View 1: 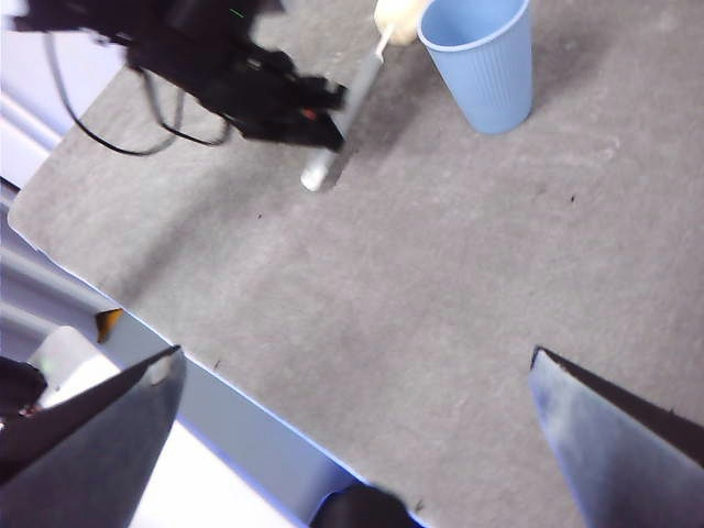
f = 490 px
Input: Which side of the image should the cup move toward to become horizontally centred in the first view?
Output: left
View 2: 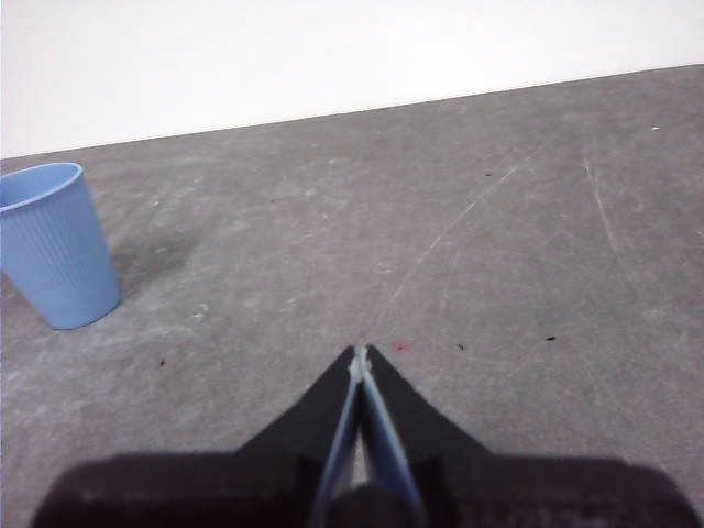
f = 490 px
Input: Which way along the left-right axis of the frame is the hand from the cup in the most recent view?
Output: right
